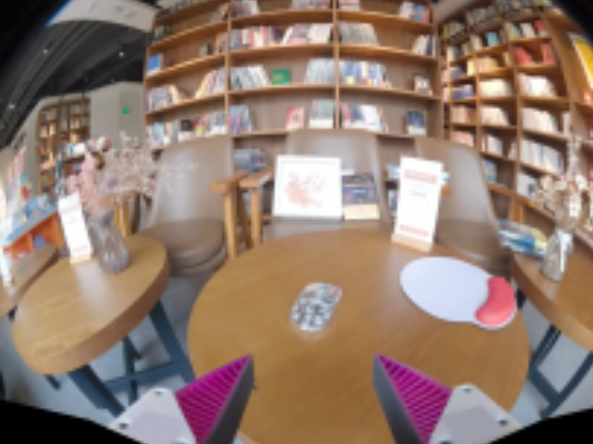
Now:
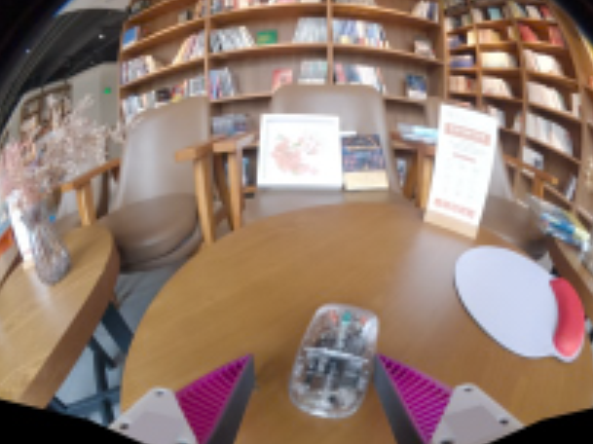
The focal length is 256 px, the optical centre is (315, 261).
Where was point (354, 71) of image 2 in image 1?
[359, 110]
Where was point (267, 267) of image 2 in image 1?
[281, 266]
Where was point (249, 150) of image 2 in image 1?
[266, 184]
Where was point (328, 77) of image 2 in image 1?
[335, 117]
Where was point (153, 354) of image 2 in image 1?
[211, 307]
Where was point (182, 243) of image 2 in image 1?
[212, 258]
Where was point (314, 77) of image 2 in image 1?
[323, 116]
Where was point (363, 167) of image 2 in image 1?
[359, 202]
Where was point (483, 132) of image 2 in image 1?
[430, 174]
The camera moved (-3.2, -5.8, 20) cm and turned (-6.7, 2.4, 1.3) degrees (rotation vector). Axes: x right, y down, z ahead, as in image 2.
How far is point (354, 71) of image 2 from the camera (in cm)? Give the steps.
Same point in image 1: (359, 110)
Lens distortion: too large to triangulate
Depth ≈ 141.6 cm
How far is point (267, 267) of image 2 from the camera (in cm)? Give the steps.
Same point in image 1: (281, 266)
Lens distortion: small
Corrected for the turn = (281, 266) rotated by (6.7, -2.4, -1.3) degrees = (270, 237)
Shift in y = 237 - 267 = -30 px
Pixels from centre = 237 - 261 = -24 px
Depth = (focal length × move down - pixels from centre × move ahead) / shift = (256 × (-5.8) - (-24) × 20) / (-30) = (-1484.8 - (-480)) / (-30) = -1004.8 / (-30) = 33.5 cm
